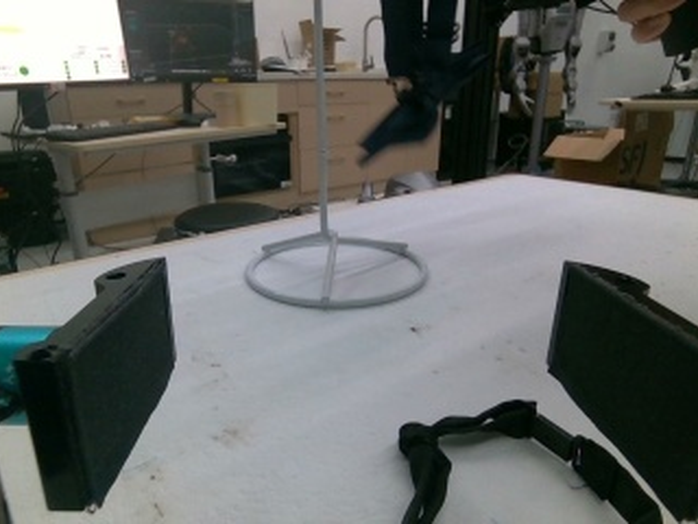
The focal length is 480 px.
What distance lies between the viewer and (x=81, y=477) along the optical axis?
0.201 feet

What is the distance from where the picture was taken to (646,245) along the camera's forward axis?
429 millimetres

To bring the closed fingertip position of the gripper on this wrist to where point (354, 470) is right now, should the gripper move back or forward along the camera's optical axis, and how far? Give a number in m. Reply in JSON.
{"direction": "forward", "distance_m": 0.065}

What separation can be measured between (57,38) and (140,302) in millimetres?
1744

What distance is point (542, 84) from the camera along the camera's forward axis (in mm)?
3400

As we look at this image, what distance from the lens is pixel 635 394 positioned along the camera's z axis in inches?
2.99

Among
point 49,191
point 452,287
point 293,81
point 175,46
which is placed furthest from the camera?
point 293,81

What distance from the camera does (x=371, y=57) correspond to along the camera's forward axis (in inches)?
130.89

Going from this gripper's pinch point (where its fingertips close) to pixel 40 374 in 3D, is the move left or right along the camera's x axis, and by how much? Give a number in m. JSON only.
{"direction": "left", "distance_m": 0.040}

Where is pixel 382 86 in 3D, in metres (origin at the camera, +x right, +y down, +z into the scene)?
(0.219, -1.164, 3.160)

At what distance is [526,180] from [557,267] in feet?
1.154

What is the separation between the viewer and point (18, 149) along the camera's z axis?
230.8 centimetres

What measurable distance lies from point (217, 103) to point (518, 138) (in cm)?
263.4

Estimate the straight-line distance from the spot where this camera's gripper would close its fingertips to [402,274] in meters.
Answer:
0.251

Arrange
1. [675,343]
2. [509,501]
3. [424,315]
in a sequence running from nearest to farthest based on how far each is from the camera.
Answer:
1. [675,343]
2. [509,501]
3. [424,315]

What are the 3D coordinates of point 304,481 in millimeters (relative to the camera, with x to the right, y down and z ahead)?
(-17, 81, 173)

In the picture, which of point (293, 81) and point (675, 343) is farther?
point (293, 81)

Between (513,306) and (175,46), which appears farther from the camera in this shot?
(175,46)

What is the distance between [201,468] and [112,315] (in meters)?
0.130

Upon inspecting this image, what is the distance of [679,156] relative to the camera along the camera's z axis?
3574 millimetres

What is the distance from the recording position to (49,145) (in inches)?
51.96

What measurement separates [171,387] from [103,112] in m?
2.409

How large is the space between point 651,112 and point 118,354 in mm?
2581

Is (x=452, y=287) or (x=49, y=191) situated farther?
(x=49, y=191)

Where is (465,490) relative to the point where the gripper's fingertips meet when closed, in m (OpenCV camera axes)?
(0.040, 0.074, 0.057)

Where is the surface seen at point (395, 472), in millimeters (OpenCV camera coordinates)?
(17, 79, 178)

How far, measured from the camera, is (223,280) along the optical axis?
1.143ft
